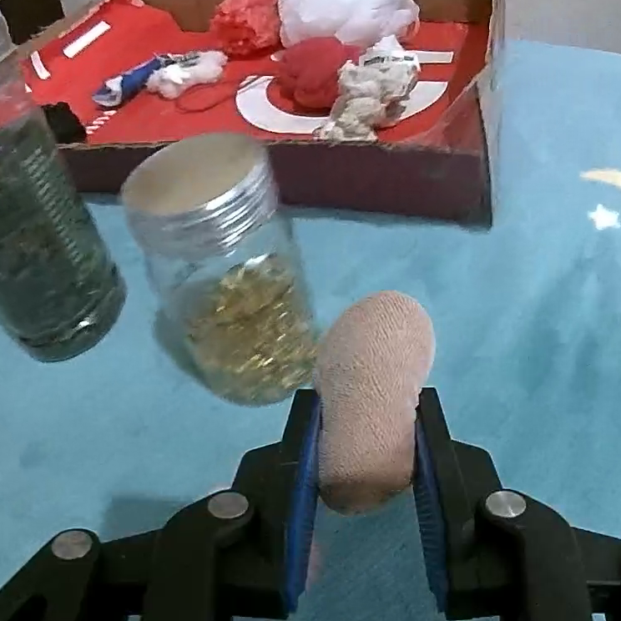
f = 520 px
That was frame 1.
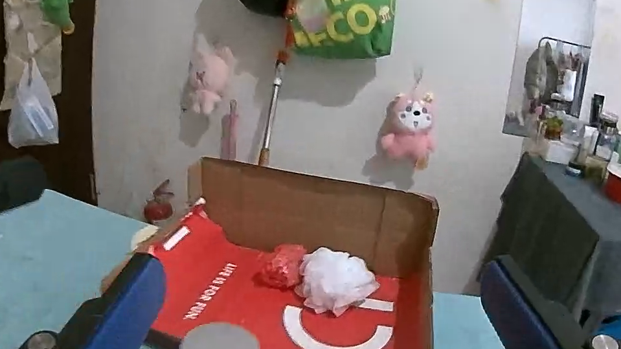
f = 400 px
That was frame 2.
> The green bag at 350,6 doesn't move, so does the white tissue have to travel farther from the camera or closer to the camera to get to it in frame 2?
farther
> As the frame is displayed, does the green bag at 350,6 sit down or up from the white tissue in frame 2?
up
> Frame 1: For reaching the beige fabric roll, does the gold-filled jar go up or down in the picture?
down
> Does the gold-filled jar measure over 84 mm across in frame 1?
no
